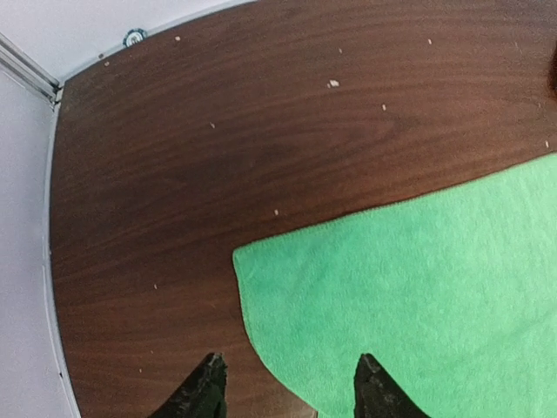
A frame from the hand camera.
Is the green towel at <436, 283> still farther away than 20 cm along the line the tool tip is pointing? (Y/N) N.
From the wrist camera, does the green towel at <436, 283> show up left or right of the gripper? right
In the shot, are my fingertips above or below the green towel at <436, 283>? Below.
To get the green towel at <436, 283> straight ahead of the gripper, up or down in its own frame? Down.
